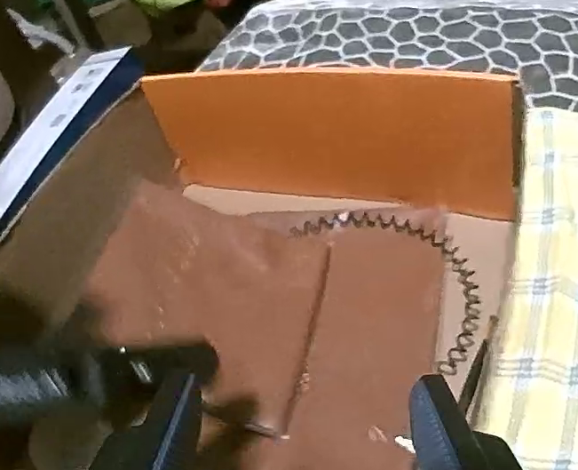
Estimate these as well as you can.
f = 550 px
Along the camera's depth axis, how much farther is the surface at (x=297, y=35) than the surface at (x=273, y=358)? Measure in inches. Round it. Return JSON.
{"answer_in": 9}
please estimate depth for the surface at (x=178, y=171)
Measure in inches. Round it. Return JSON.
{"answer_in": 15}
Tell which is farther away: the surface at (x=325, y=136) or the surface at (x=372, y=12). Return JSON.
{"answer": "surface at (x=372, y=12)"}
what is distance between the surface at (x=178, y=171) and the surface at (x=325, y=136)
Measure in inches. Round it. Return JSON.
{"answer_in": 5}
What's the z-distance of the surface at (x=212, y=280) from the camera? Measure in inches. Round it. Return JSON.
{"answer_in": 12}
